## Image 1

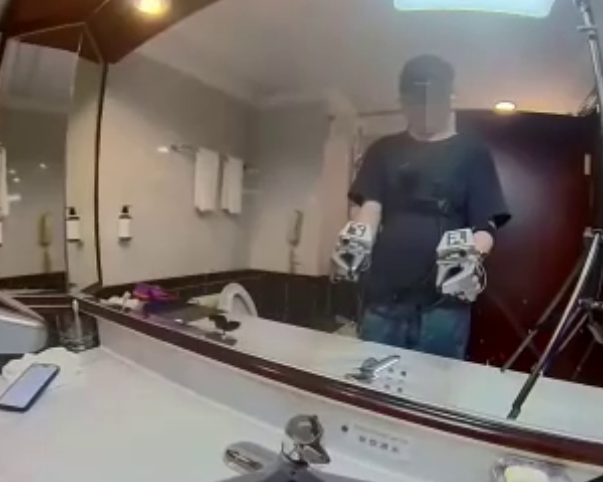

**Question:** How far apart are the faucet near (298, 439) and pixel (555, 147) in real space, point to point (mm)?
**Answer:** Around 1818 mm.

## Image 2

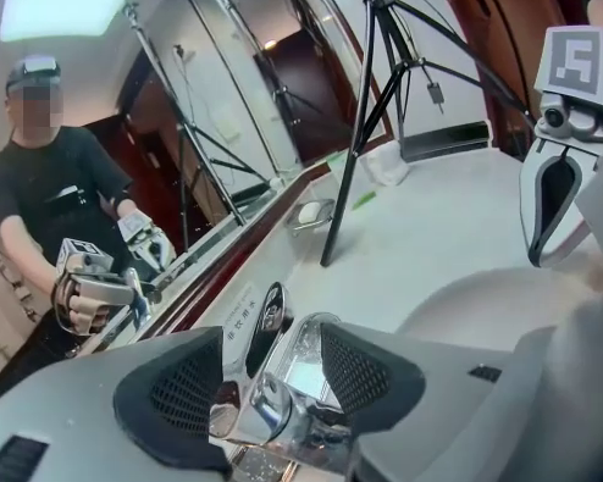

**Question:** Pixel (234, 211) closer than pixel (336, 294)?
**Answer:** No.

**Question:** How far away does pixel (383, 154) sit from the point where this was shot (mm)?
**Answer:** Around 511 mm.

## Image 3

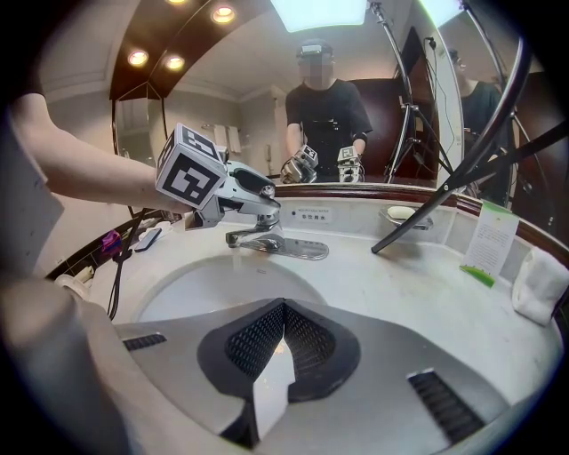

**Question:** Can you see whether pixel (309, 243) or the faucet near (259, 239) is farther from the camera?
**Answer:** Pixel (309, 243).

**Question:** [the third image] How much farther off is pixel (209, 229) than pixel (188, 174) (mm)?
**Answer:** Around 393 mm.

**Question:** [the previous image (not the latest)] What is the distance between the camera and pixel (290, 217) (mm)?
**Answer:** Around 343 mm.

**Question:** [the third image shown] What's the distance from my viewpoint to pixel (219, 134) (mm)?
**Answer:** Around 1337 mm.

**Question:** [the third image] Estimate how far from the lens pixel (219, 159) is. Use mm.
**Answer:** Around 146 mm.

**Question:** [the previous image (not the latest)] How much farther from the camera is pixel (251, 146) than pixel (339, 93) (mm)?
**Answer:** Around 148 mm.

